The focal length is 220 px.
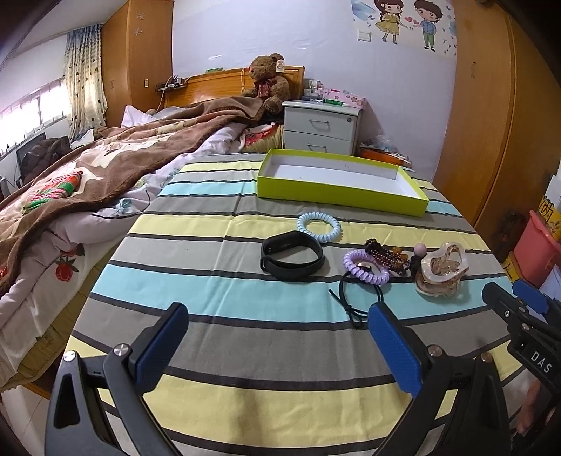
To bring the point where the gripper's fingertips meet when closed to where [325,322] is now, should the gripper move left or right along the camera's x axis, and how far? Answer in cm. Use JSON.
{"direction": "right", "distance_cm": 4.1}

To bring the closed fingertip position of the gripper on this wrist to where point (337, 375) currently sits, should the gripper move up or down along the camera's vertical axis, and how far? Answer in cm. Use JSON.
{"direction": "down", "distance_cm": 6.3}

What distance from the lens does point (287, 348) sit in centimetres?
15.0

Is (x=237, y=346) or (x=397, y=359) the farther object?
(x=237, y=346)

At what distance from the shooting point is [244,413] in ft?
0.358

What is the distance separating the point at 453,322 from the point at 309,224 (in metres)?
0.211

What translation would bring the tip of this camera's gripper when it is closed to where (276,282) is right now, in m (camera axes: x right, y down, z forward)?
(-0.001, 0.004, 0.069)

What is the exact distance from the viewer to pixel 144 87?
4.536 ft

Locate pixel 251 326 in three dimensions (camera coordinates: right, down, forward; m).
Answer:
(-0.021, 0.068, 0.164)

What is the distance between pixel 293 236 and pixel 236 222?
79mm

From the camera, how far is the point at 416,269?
0.199 m

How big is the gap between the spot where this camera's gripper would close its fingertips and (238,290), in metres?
0.070

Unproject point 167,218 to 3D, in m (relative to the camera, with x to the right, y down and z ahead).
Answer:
(-0.153, -0.032, 0.273)

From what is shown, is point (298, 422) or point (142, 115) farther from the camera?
point (142, 115)

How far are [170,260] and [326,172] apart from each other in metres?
0.320

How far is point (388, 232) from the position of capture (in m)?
0.264

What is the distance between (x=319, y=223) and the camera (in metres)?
0.273

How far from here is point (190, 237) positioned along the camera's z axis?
0.803ft

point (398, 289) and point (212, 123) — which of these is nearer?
point (398, 289)

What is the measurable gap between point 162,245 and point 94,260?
366 mm

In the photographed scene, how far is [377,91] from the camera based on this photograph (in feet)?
3.499

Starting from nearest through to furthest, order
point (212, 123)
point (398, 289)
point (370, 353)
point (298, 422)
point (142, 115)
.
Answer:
point (298, 422) < point (370, 353) < point (398, 289) < point (212, 123) < point (142, 115)

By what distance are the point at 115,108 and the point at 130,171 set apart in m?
1.992

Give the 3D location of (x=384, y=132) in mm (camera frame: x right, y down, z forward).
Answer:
(740, -750, 1212)

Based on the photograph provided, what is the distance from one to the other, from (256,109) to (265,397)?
130.6 centimetres

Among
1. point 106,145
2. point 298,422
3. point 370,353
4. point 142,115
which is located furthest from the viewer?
point 142,115

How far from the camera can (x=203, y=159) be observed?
1.500 ft
